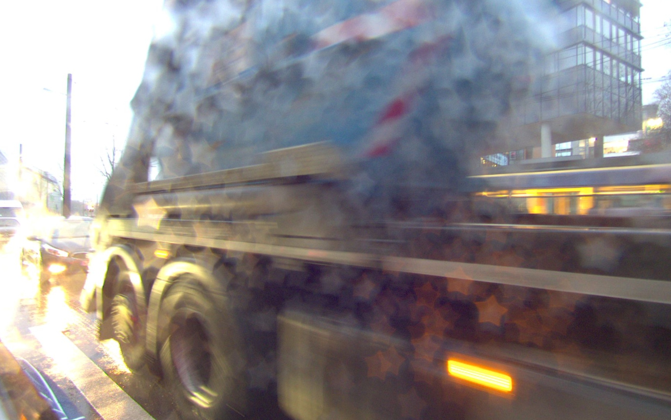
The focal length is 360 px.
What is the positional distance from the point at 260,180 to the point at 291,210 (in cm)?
30

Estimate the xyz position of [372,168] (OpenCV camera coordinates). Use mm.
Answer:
(234, -256, 2269)

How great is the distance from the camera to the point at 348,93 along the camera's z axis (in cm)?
206

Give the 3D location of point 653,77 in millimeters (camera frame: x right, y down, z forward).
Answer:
(2288, -927, 2600)

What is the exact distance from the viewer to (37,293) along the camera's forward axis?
6899 mm

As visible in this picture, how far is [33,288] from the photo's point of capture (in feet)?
24.4

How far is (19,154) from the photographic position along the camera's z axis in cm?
4212

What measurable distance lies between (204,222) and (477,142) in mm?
2365

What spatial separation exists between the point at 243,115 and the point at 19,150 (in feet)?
177

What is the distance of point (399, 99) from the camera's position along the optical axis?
2.12 m

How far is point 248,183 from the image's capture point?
7.49ft

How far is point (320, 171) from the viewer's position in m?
2.06

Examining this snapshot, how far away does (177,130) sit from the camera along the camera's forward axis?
3.25 metres

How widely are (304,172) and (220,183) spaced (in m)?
0.64

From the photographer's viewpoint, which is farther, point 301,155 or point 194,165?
point 194,165

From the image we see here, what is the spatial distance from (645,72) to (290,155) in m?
2.66

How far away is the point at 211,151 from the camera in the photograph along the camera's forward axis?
2.90 meters

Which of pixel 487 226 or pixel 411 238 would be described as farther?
pixel 411 238

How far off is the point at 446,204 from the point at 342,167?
1.63 metres

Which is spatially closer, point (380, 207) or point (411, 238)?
point (380, 207)

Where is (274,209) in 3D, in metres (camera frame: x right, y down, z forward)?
(-0.31, 0.00, 1.85)

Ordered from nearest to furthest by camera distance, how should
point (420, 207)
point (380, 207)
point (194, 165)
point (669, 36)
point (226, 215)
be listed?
point (669, 36) < point (380, 207) < point (226, 215) < point (420, 207) < point (194, 165)

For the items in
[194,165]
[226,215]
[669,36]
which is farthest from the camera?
[194,165]
